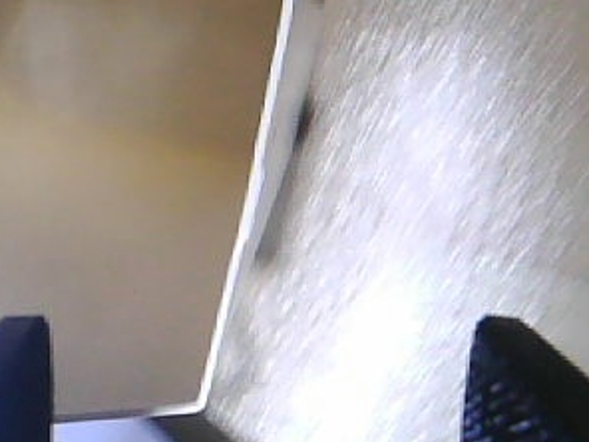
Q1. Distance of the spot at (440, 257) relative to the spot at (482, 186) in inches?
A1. 2.5 in

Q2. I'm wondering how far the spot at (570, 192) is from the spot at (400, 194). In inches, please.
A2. 4.8 in

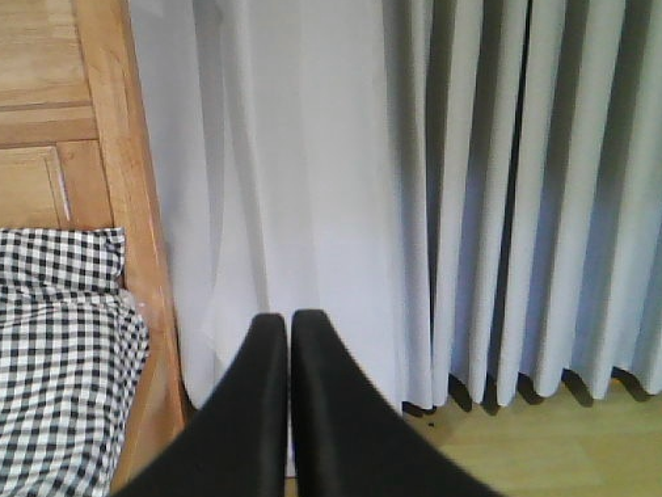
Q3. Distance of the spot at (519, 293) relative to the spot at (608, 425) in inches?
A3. 14.5 in

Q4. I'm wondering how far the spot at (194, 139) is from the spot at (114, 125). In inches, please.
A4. 6.9 in

